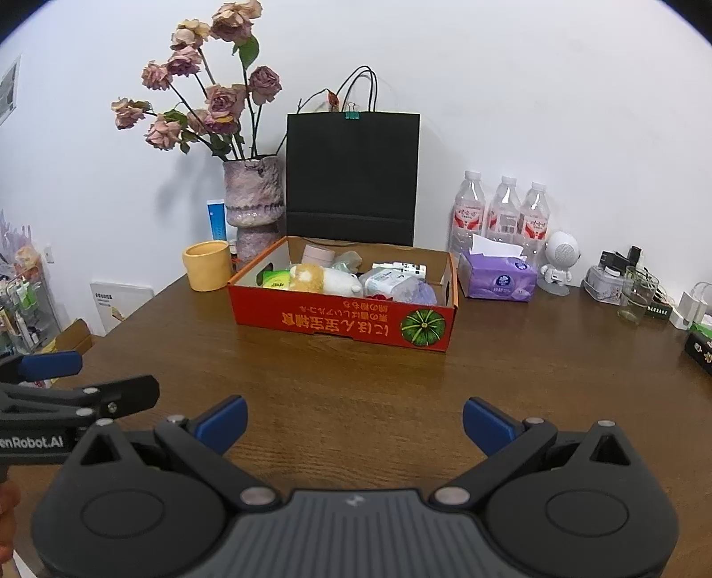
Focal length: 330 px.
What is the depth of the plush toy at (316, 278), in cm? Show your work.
Real size: about 11.2 cm
Edge pixels: (290, 275), (360, 284)
Size in the image = sqrt((360 - 290)^2 + (284 - 275)^2) = 71 px
Depth = focal length * real size / size in the image = 330 * 11.2 / 71 = 52.1 cm
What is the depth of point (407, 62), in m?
0.526
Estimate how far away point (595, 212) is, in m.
0.587
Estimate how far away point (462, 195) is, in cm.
62.2
